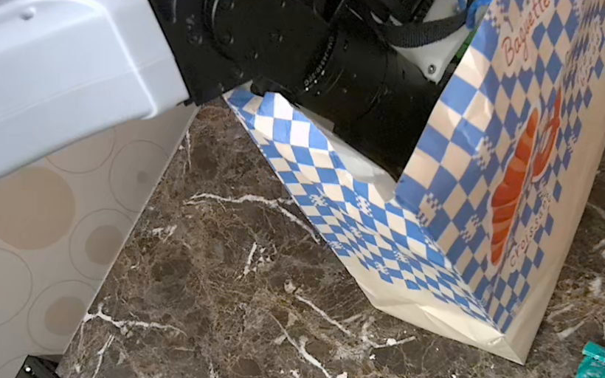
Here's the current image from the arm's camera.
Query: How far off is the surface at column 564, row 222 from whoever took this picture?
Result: approx. 367 millimeters
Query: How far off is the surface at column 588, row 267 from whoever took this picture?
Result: approx. 393 millimeters
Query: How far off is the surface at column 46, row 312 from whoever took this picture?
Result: approx. 729 millimeters
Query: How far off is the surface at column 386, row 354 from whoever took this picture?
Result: approx. 446 millimeters
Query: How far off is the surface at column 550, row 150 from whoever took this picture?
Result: approx. 300 millimeters
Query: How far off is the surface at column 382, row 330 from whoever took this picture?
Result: approx. 460 millimeters
